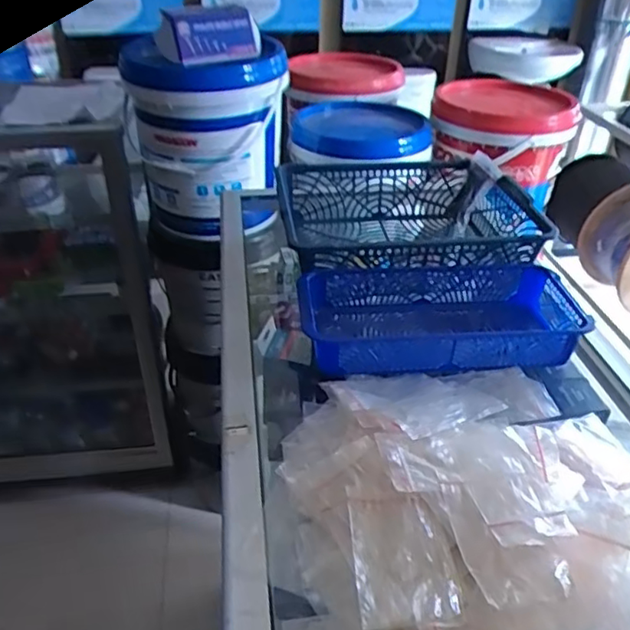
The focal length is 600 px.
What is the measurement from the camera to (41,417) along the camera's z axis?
5.643 ft

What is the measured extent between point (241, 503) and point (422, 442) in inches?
5.50

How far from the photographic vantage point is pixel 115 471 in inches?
70.21

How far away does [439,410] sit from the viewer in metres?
0.475

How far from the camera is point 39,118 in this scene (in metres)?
1.557

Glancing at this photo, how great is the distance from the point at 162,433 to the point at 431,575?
4.908 feet

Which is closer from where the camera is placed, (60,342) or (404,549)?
(404,549)

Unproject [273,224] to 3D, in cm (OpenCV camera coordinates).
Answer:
(-8.2, -18.1, 119.4)

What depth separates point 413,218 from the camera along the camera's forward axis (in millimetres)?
830

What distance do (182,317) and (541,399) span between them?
960 millimetres

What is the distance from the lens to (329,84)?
146.0cm

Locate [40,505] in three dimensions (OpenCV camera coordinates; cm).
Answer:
(-83.0, 57.5, 179.7)

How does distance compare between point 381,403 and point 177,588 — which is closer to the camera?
point 381,403

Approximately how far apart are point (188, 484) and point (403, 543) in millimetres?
1519

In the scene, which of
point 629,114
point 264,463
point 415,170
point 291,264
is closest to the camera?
point 264,463

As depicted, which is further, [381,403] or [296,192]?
[296,192]

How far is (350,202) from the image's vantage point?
80.6 centimetres

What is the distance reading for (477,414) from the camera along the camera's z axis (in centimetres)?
47.3

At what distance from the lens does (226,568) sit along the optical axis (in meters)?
0.391

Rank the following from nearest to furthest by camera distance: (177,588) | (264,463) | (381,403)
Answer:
(264,463) < (381,403) < (177,588)

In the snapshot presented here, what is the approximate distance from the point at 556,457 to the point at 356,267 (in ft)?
0.900

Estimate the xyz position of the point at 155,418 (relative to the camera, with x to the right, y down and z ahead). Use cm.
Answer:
(-46.1, 29.8, 171.8)

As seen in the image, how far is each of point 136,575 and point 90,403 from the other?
0.488 metres
